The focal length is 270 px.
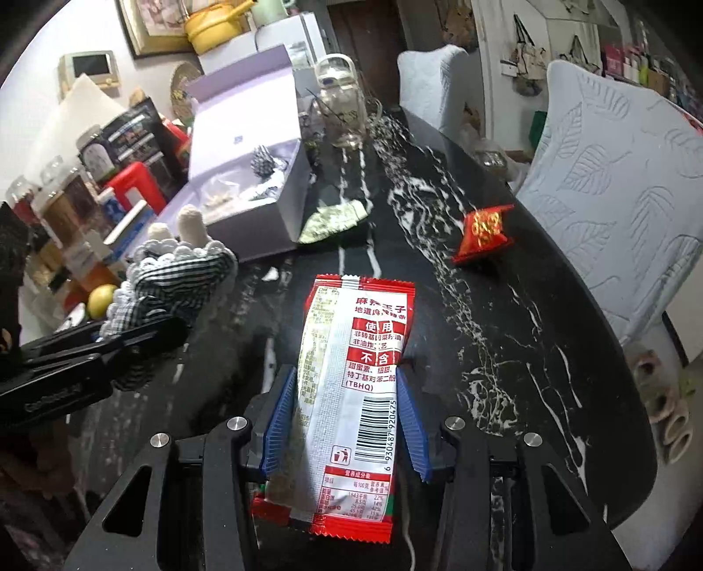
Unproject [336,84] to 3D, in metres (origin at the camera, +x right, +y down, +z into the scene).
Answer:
(-0.022, -0.464, 0.450)

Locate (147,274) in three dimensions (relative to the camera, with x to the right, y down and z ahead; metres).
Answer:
(-0.115, -0.014, 0.126)

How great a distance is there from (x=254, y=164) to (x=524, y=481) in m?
0.412

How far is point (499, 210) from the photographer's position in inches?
7.50

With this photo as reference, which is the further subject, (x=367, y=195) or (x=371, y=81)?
(x=371, y=81)

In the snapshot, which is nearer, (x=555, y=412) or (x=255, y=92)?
(x=555, y=412)

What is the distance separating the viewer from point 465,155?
355 millimetres

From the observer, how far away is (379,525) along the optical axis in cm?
7.8

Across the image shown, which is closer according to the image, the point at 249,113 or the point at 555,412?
the point at 555,412

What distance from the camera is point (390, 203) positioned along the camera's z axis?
29.2 centimetres

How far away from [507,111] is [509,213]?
197.4cm

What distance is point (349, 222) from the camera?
0.848 ft

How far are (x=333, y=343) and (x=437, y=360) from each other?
0.076m

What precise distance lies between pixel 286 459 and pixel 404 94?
99.8 cm

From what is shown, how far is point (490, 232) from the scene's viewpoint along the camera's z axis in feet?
0.598

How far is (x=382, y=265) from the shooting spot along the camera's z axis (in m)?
0.230

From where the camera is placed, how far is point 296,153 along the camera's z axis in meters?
0.326

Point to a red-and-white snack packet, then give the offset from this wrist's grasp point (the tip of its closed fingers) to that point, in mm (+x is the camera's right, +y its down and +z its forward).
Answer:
(352,374), offset (1, -3, -11)
